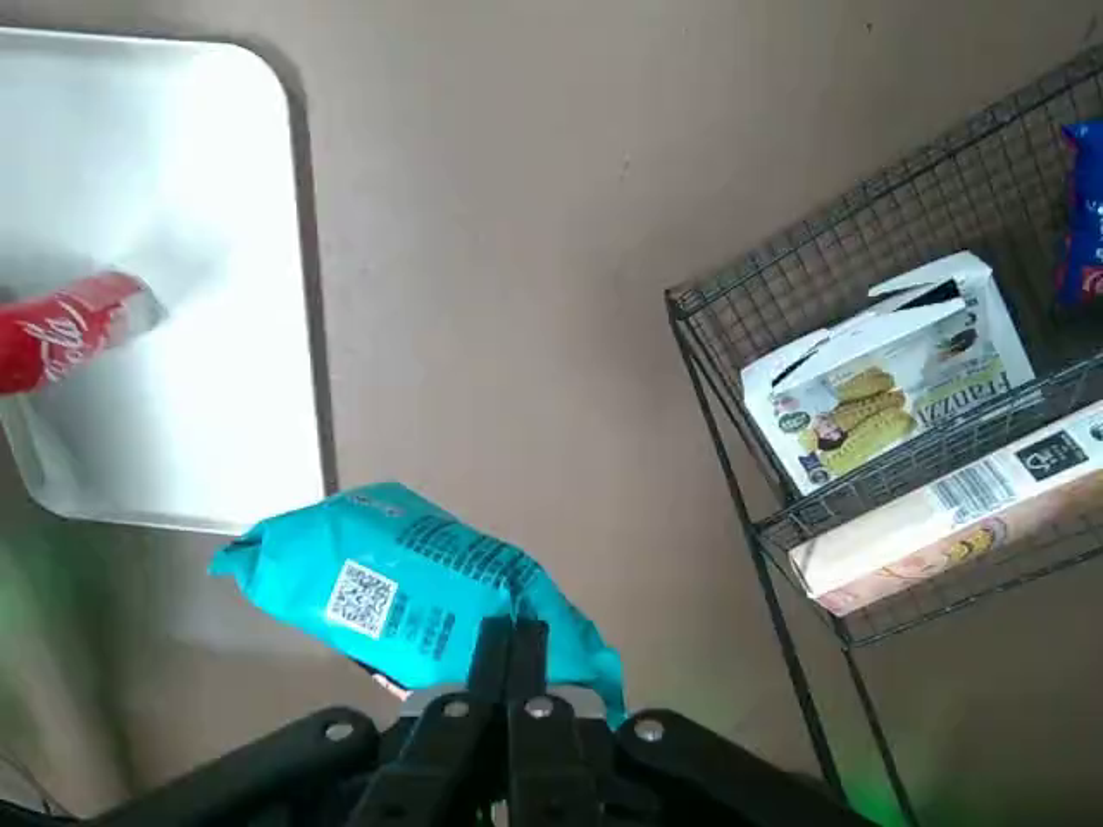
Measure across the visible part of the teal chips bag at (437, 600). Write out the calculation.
True span ≈ 4.0 cm
Endpoints: (394, 682), (475, 530)
Span in the image = √((475 - 394)² + (682 - 530)²) = 172 px
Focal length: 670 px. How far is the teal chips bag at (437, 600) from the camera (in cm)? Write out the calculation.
Depth = focal length · true span / span in the image = 670 · 4.0 / 172 = 15.6 cm
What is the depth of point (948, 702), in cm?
58.3
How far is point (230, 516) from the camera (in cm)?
59.3
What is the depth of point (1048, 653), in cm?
54.8
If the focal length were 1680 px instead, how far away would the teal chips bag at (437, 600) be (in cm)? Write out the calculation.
Depth = focal length · true span / span in the image = 1680 · 4.0 / 172 = 39.1 cm
